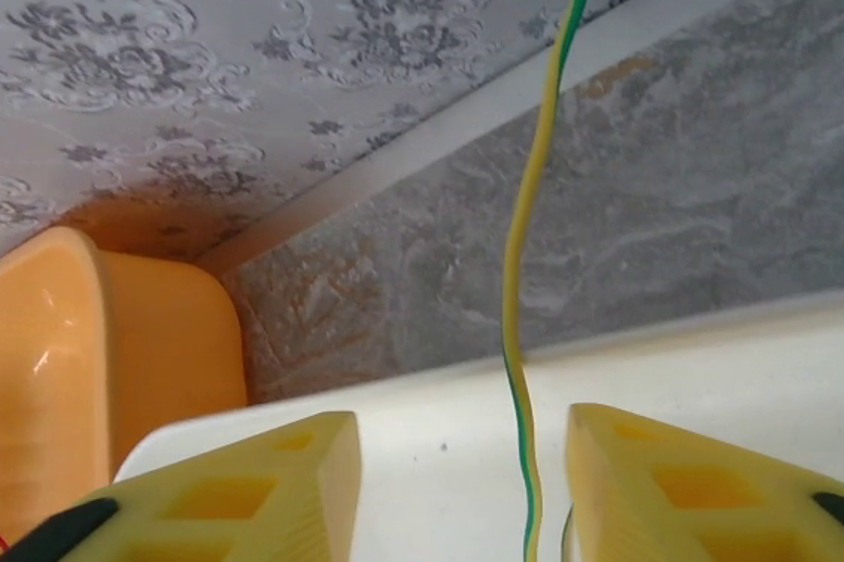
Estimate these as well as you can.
How far forward along the gripper's pointing direction does the white tray at pixel (817, 383) sit relative to the gripper's fingertips?
3.5 centimeters ahead.
Which direction and how far sideways to align the fingertips with the orange tray at pixel (108, 348)?
It's 11.9 centimeters to the left.
Along the gripper's axis, how far is the orange tray at pixel (108, 348) ahead of the jaws?
8.9 centimeters forward.
Give the horizontal offset in the image from the fingertips to the white tray at pixel (817, 383).
About 8.3 centimeters to the right, I think.
